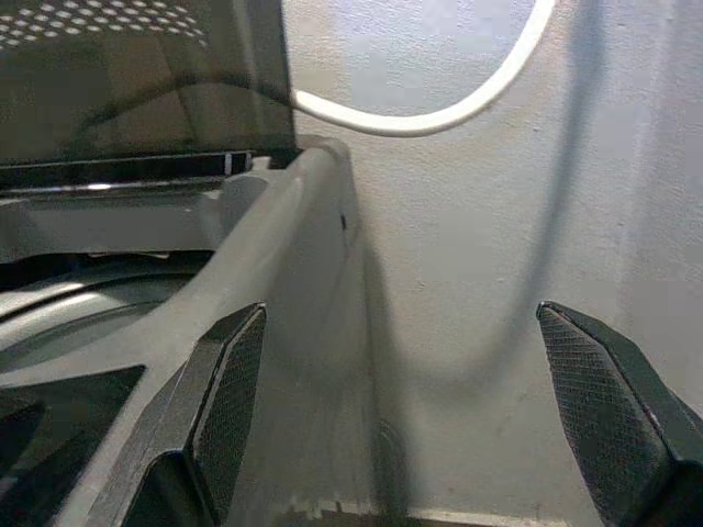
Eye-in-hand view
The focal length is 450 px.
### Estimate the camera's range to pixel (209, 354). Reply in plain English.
Pixel (209, 354) appears at a camera distance of 8.5 cm.

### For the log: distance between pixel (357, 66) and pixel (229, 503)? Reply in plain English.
The segment joining pixel (357, 66) and pixel (229, 503) has a length of 47.9 cm.

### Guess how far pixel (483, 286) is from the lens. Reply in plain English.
Seen from the camera, pixel (483, 286) lies at a depth of 55.9 cm.

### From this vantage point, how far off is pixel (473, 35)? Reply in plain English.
From the viewpoint of this photo, pixel (473, 35) is 45.4 cm away.

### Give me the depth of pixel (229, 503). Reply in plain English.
From where the picture was taken, pixel (229, 503) is about 8.1 cm away.

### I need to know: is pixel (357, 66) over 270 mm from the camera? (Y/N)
Y

